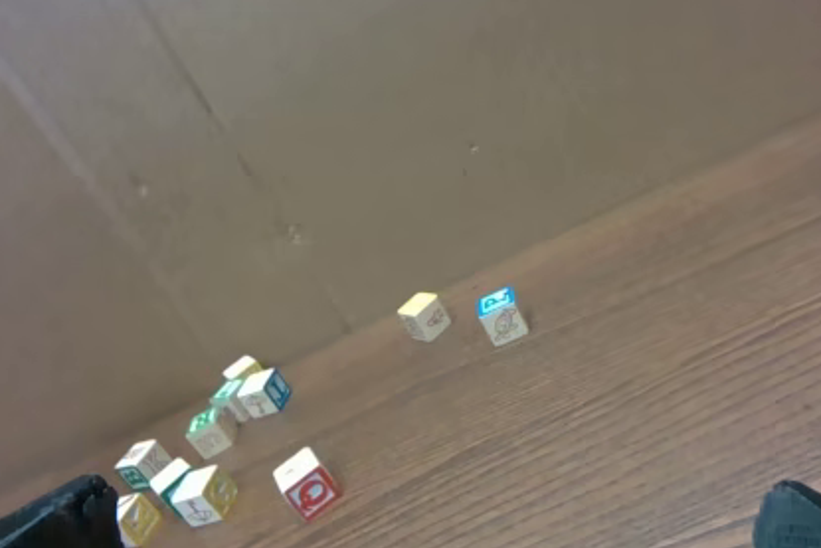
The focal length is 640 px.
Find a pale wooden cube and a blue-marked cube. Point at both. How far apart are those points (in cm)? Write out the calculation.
Pale wooden cube: at (206, 493), depth ~ 46.8 cm
Blue-marked cube: at (264, 390), depth ~ 57.0 cm
Difference in the image plane ~ 5.9 cm
Depth difference = 57.0 - 46.8 = 10.2 cm
Straight-line distance = sqrt(difference in the image plane**2 + depth difference**2) = sqrt(5.9**2 + 10.2**2) = 11.8 cm
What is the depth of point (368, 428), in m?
0.489
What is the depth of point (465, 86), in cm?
57.3
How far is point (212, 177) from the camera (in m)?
0.598
